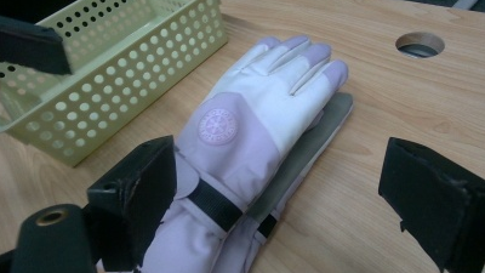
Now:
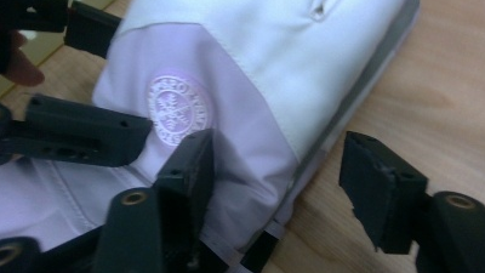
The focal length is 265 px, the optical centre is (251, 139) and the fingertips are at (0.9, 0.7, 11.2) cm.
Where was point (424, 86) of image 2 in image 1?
[357, 143]
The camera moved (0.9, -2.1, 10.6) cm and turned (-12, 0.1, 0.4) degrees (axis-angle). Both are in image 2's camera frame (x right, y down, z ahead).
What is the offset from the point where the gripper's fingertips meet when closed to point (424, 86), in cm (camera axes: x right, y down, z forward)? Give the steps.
Match in image 1: (357, 143)
Lens distortion: small
Corrected for the turn = (357, 143) rotated by (12, -0.1, -0.4) degrees = (358, 86)
Disparity in x = 358 - 424 = -66 px
Pixels from centre = 358 - 251 = 107 px
Depth = (focal length · move right - pixels from centre · move ahead) / disparity = (265 · 0.9 - 107 · 10.6) / (-66) = (238.5 - 1134.2) / (-66) = -895.7 / (-66) = 13.6 cm
Right of the camera = (x - centre x) · depth / focal length = (424 - 251) · 13.6 / 265 = 8.9 cm
Down from the camera = (y - centre y) · depth / focal length = (86 - 139) · 13.6 / 265 = -2.7 cm
Offset = (right, down, depth) - fingertips = (8.9, -2.7, 13.6) - (0.9, 0.7, 11.2) = (8.0, -3.4, 2.4) cm
Between the fingers? no
